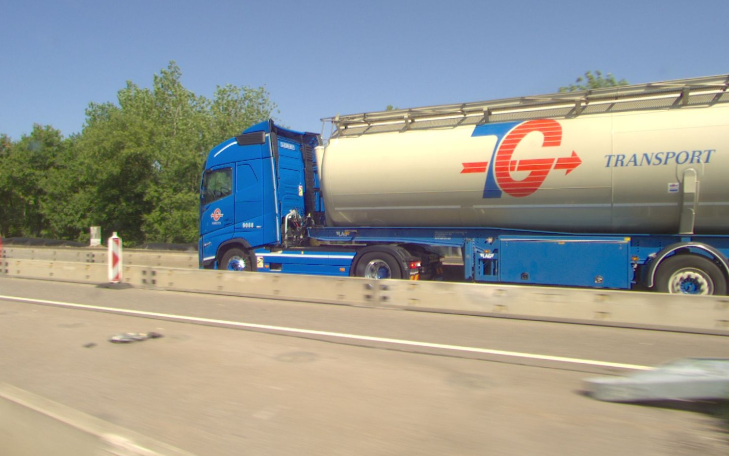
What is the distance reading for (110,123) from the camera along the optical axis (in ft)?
114

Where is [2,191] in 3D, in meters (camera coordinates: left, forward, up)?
(28.28, 38.03, 2.78)

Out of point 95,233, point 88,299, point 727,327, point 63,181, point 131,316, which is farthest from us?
point 63,181

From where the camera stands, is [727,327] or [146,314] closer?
[727,327]

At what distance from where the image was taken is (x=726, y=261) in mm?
8007

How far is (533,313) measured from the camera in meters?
8.11

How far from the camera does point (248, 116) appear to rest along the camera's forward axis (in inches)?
1280

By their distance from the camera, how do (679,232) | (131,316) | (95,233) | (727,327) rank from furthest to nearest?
(95,233) → (679,232) → (131,316) → (727,327)

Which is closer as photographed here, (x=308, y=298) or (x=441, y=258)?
(x=308, y=298)

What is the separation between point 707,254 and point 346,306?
6.18m

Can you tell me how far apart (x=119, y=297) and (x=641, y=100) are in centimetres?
1072

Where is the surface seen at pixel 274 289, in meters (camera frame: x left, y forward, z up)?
(1.87, 10.26, -1.22)

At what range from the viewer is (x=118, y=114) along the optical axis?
34.9 metres

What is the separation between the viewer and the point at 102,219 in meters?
33.0

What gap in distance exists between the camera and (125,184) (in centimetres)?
3578

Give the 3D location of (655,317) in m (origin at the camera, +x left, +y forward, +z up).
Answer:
(-4.18, 7.39, -1.24)

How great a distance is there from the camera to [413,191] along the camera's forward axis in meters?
10.2

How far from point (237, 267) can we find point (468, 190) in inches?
246

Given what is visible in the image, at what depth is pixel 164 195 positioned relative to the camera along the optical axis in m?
30.1

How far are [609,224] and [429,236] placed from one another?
3.33 meters

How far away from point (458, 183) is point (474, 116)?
1.49 meters

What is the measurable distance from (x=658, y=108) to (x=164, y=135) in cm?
3187
